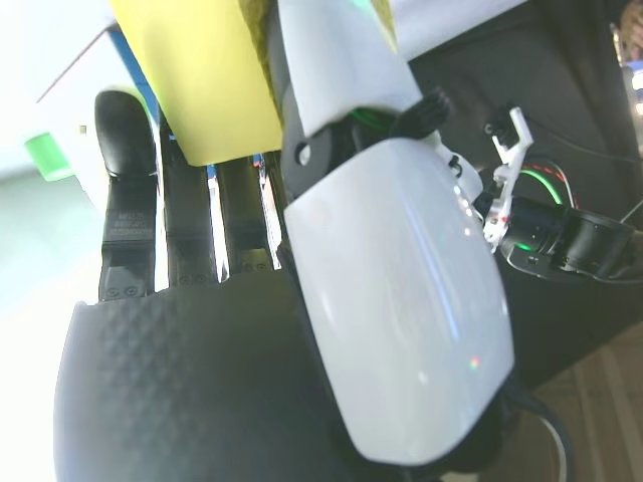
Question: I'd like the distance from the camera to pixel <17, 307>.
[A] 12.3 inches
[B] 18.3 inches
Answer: A

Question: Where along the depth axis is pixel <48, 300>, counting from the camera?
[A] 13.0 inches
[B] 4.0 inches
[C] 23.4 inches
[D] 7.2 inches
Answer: A

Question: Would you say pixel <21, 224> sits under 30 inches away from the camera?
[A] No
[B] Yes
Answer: B

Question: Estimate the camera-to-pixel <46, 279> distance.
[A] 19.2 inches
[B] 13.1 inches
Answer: B

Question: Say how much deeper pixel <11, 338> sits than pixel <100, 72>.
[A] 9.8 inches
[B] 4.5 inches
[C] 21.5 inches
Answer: B

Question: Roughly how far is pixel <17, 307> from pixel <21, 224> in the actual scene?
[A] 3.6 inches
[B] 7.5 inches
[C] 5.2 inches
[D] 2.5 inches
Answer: A

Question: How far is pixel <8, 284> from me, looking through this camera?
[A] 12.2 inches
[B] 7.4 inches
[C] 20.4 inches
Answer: A

